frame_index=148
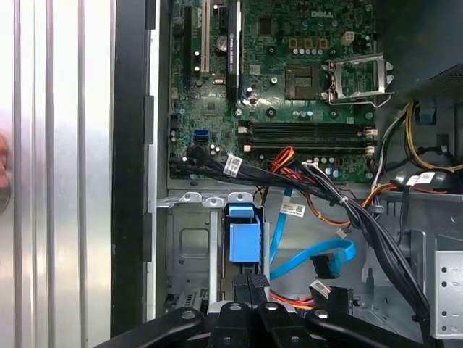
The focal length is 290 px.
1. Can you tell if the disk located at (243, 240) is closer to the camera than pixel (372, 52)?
Yep.
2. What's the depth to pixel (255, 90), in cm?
34.1
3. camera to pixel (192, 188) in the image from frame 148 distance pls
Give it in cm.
34.8
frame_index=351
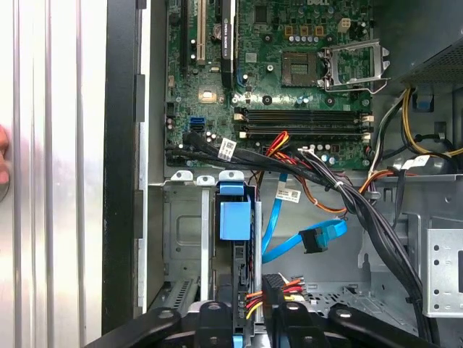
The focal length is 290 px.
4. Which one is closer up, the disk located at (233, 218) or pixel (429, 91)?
disk located at (233, 218)
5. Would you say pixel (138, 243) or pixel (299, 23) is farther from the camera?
pixel (299, 23)
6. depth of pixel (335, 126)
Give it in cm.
33.6
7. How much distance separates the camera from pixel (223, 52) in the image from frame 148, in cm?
33.2
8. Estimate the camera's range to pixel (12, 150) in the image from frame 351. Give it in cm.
35.6
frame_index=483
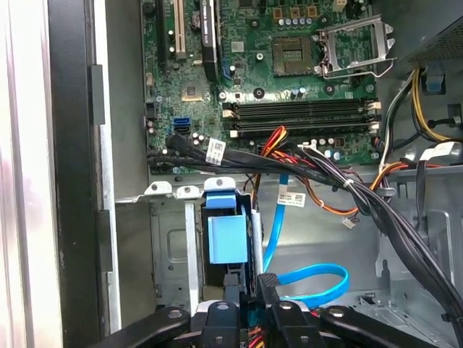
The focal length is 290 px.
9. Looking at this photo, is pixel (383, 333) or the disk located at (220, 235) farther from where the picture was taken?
disk located at (220, 235)
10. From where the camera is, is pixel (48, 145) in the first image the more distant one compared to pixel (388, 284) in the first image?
Yep.
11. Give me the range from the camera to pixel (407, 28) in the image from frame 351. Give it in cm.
28.4
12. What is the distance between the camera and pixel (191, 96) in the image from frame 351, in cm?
34.0
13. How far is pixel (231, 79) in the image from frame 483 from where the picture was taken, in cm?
30.1
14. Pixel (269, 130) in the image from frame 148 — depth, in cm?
33.2
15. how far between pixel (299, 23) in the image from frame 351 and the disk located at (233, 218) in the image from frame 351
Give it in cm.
27.0
